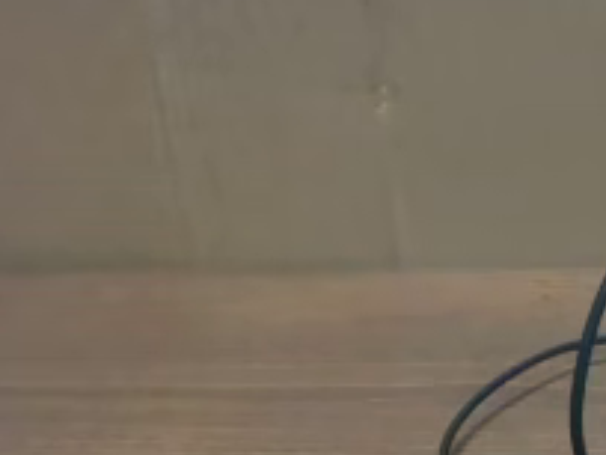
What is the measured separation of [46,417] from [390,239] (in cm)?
23.9

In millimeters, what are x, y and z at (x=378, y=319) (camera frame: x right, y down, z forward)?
(47, 56, 585)

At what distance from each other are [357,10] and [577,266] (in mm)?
210

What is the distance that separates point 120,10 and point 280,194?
5.92 inches

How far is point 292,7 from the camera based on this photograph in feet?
2.027

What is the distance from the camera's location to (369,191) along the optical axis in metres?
0.644

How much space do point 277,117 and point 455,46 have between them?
128mm

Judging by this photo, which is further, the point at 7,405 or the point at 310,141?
the point at 310,141

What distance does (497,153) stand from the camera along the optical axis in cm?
60.3

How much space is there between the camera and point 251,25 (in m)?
0.631

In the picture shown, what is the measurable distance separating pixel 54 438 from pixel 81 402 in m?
0.036

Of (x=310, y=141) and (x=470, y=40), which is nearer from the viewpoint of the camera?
(x=470, y=40)

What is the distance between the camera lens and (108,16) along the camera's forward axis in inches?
26.12

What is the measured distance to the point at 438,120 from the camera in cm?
61.0

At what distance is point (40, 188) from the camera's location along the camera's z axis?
0.732 m

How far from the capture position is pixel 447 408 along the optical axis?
476 millimetres

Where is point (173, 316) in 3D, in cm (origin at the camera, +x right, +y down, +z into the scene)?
(-7.7, 5.7, 63.9)

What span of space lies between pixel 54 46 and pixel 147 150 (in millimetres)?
86

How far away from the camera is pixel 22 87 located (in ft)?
2.317

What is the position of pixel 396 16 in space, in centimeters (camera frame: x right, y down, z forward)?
(5.9, -12.7, 59.5)
